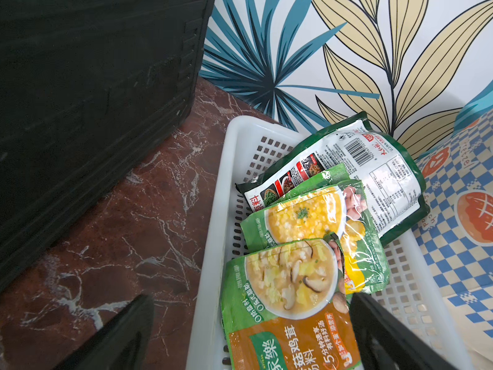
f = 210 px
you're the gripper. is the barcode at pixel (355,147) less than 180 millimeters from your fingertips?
No
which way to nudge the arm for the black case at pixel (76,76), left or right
left
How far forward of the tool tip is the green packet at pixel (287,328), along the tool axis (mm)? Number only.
60
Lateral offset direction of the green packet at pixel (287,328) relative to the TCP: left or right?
right
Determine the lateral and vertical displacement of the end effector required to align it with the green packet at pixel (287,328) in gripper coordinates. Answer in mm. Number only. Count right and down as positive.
36, 123
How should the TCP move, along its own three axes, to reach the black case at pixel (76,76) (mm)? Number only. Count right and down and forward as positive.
-114, -86, 88
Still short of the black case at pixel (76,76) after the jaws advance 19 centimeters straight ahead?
No
